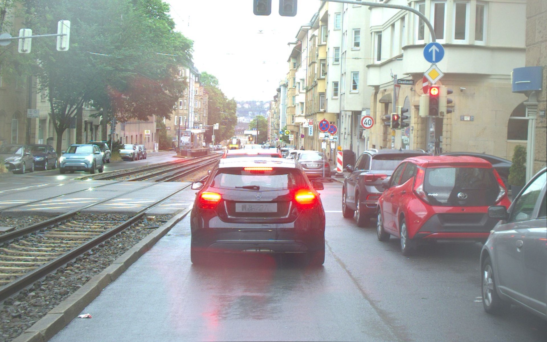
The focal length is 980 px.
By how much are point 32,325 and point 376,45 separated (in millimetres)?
54495

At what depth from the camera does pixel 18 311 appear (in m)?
9.24

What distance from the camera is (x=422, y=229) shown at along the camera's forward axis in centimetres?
1391

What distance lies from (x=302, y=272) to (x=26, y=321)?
14.4 feet

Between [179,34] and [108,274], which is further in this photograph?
[179,34]

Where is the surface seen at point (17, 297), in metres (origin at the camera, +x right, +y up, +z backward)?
(-2.61, -1.33, -10.03)

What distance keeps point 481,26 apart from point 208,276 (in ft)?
95.5

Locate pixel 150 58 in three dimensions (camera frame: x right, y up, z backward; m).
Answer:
(-8.03, 7.14, -64.58)

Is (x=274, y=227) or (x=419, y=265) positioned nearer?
(x=274, y=227)

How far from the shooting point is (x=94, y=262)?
1351cm

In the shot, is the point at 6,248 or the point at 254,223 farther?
the point at 6,248

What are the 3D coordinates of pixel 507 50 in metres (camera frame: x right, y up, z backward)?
(9.42, 4.64, -39.04)

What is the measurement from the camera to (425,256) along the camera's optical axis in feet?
47.1

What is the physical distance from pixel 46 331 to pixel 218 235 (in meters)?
4.79

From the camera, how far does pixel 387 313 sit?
9315 mm

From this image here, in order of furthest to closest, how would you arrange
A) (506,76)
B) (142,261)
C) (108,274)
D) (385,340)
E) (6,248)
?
(506,76), (6,248), (142,261), (108,274), (385,340)

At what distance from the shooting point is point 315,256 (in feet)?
40.7

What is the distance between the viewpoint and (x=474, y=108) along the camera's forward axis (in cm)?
3916

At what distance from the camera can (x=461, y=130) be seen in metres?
39.2

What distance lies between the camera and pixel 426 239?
551 inches

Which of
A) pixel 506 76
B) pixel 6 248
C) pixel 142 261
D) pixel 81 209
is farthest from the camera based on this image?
pixel 506 76

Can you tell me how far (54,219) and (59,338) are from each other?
1344 cm

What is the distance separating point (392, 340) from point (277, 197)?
4.55 metres
